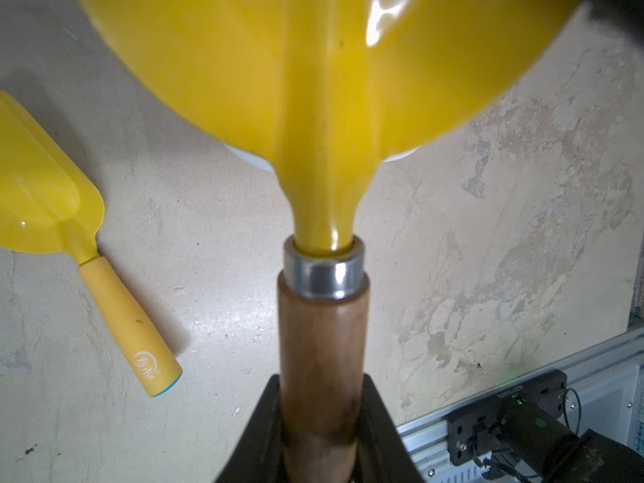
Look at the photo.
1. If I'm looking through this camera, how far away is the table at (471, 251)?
around 0.30 m
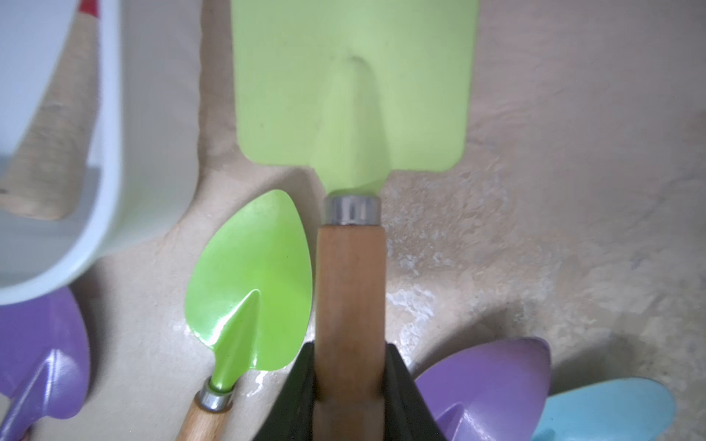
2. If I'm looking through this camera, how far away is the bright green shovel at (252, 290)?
around 0.15 m
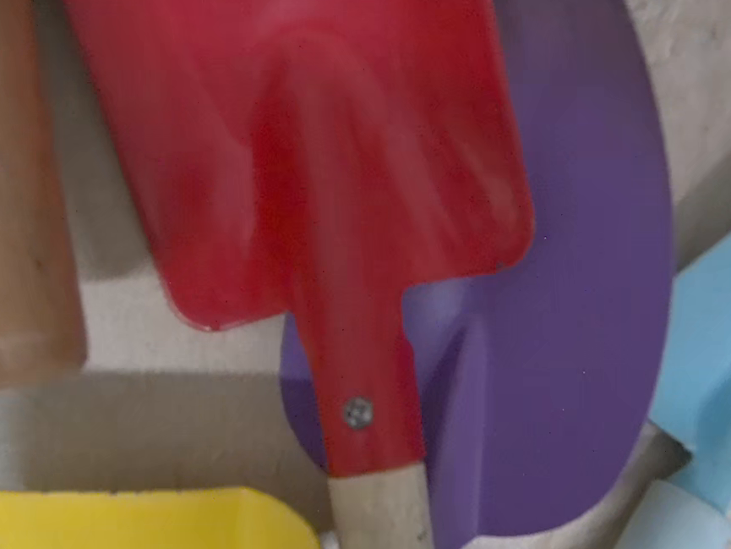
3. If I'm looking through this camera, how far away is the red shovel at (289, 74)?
around 0.10 m
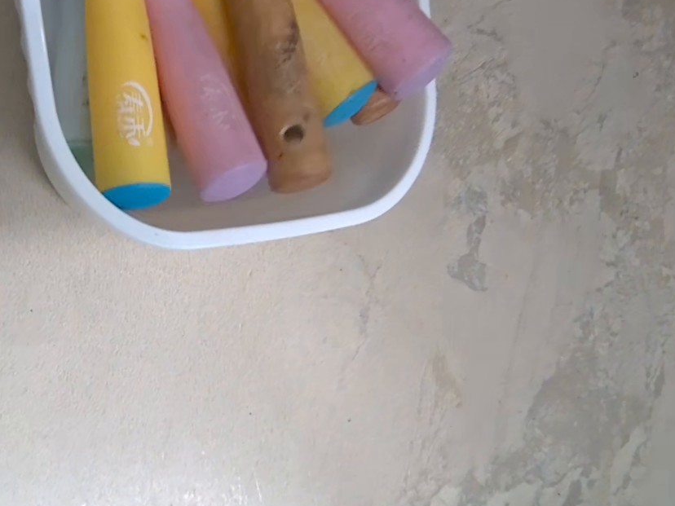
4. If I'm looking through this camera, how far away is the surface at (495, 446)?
around 0.37 m
